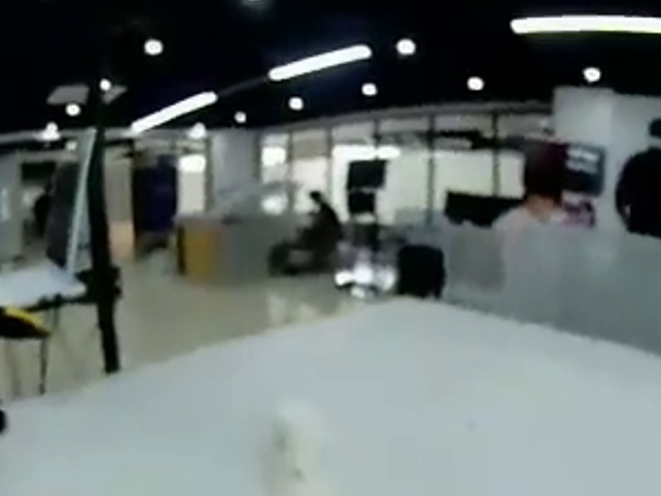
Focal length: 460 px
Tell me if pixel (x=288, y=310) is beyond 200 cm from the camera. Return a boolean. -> True
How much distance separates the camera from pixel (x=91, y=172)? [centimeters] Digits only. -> 66.1
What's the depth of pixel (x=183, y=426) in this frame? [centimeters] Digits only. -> 51.4
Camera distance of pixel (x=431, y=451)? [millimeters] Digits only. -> 473
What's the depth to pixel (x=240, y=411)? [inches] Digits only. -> 22.2
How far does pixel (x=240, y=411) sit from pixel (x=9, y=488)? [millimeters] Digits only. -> 308
